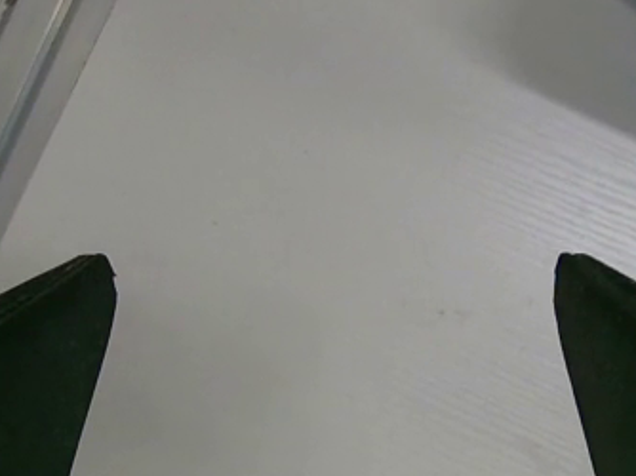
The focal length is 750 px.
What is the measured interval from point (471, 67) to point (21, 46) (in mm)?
220

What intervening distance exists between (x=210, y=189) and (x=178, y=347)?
0.238ft

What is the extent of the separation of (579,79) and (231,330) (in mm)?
197

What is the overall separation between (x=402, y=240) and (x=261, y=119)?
0.086 m

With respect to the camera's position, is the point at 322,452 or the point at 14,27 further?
the point at 14,27

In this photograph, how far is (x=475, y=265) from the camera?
33.6cm

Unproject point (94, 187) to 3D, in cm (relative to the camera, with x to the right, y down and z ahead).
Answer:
(-10.2, -2.4, 34.7)

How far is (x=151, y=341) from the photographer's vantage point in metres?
0.343

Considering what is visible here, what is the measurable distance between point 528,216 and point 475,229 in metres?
0.025

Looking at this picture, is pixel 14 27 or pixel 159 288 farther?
pixel 14 27

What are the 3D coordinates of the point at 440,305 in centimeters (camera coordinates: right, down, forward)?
(5.6, 3.0, 33.6)

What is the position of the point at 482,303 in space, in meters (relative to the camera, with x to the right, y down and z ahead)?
(0.074, 0.029, 0.335)

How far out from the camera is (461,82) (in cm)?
33.9

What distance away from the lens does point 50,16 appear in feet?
1.202

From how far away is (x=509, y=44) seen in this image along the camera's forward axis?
33.8 centimetres

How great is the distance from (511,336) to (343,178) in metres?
0.104

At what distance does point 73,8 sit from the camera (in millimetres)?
367

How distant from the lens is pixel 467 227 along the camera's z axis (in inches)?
13.26

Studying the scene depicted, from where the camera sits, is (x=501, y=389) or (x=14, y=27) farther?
(x=14, y=27)

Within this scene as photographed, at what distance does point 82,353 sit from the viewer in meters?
0.140

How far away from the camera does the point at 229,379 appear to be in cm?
34.1
